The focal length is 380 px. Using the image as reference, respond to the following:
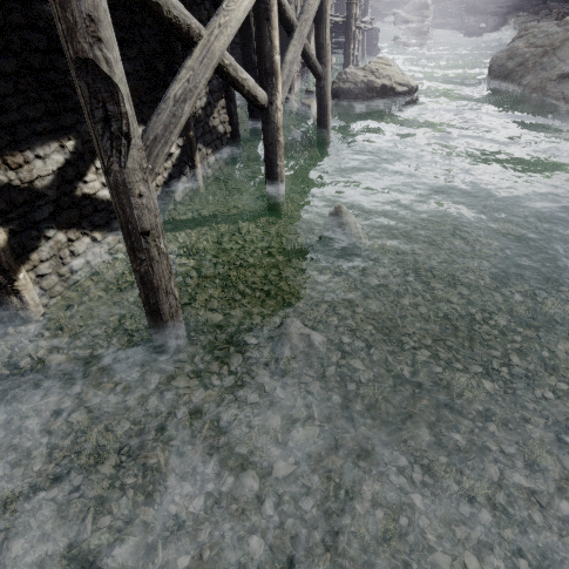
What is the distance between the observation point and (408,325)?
18.9ft

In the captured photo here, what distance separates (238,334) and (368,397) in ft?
6.66

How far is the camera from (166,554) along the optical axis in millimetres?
3237

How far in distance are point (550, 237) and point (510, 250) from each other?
124cm

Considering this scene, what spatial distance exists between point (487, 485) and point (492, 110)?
18.3m

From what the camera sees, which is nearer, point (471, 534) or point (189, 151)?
point (471, 534)

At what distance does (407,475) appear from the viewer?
12.5 ft

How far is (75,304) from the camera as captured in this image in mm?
5891

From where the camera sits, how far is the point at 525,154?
1249 cm

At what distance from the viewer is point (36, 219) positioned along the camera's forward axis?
547 cm

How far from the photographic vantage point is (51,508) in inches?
139

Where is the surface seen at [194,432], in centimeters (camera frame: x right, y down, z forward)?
(-102, 168, 421)

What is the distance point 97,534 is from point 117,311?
126 inches

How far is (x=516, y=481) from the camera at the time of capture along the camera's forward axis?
3788mm

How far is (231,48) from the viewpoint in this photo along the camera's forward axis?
15838 millimetres

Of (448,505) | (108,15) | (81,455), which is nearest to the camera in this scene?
(108,15)

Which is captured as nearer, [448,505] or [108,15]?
[108,15]

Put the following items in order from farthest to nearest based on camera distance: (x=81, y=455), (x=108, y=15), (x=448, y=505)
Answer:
(x=81, y=455) → (x=448, y=505) → (x=108, y=15)

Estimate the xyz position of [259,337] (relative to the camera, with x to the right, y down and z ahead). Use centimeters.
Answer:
(-35, 79, 549)

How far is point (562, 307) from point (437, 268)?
6.96ft

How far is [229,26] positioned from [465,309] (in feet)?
18.2

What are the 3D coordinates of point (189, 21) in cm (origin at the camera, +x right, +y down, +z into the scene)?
(-115, -321, 482)

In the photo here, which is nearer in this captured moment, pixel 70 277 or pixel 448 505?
pixel 448 505
